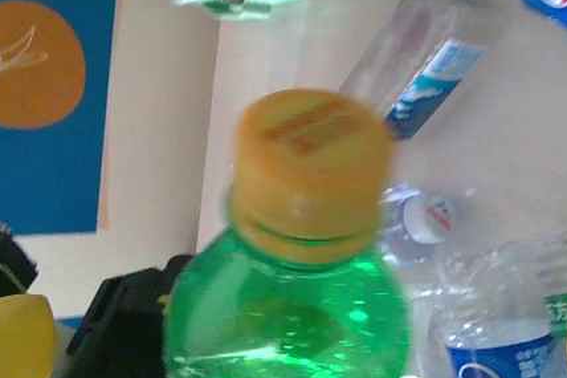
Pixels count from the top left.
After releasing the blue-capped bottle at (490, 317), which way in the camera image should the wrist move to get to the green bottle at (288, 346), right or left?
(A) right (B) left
(B)
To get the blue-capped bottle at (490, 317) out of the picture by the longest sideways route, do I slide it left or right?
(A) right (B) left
(B)
